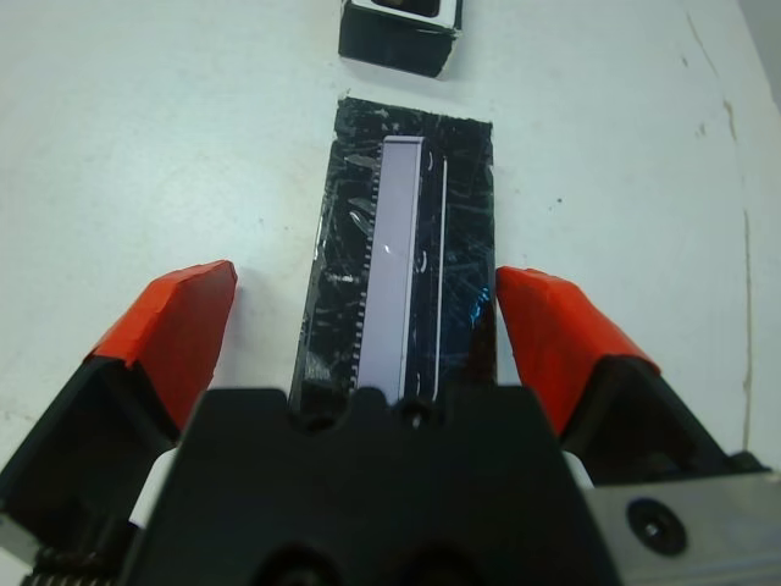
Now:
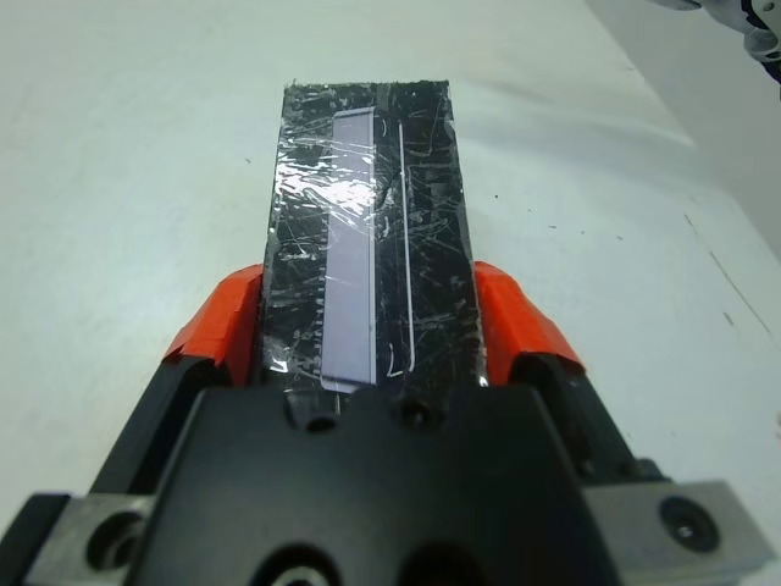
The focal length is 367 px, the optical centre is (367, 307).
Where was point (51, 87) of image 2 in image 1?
out of view
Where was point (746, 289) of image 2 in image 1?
[709, 43]
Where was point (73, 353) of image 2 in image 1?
[201, 44]
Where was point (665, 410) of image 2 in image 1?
[608, 104]
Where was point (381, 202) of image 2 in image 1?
moved
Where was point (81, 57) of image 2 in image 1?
out of view
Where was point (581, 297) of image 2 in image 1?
[563, 31]
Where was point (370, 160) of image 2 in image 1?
moved
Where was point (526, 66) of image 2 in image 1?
out of view
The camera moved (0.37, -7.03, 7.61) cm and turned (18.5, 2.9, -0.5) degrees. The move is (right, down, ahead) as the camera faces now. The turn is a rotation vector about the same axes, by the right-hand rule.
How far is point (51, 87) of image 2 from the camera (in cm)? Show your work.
Match in image 1: out of view, so can't triangulate
Depth by eye ≈ 17.5 cm
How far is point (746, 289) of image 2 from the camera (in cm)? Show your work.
Match in image 1: (709, 43)
Lens distortion: too large to triangulate
Depth by eye ≈ 17.6 cm
